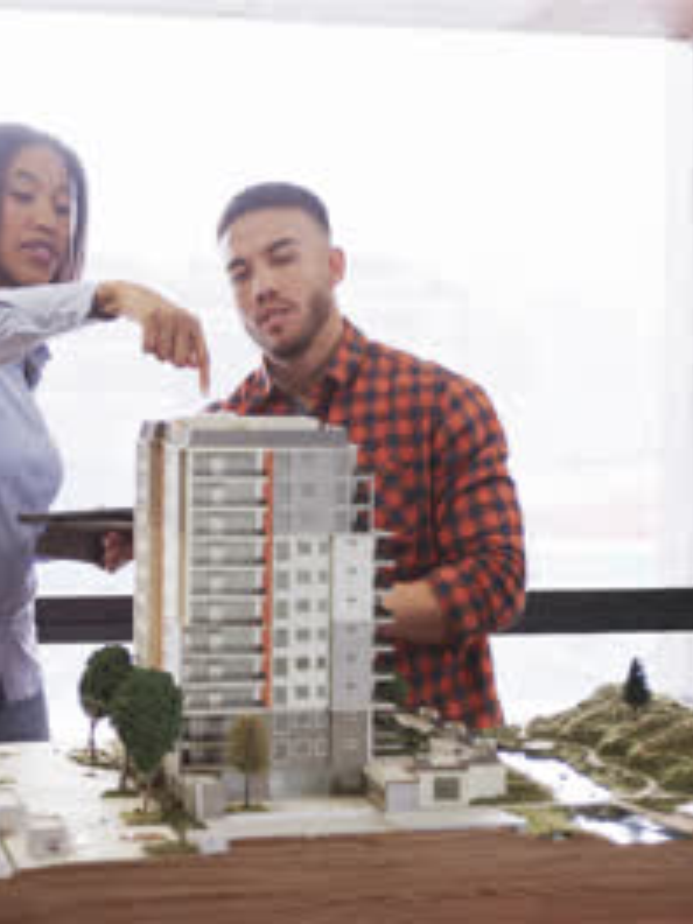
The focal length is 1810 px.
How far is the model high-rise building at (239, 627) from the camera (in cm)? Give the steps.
Endpoints: (269, 417), (269, 797)
Actual span ≈ 36.2 cm
Span in the image = 797 - 417 = 380 px
Depth = focal length · actual span / span in the image = 1810 · 36.2 / 380 = 172.4 cm
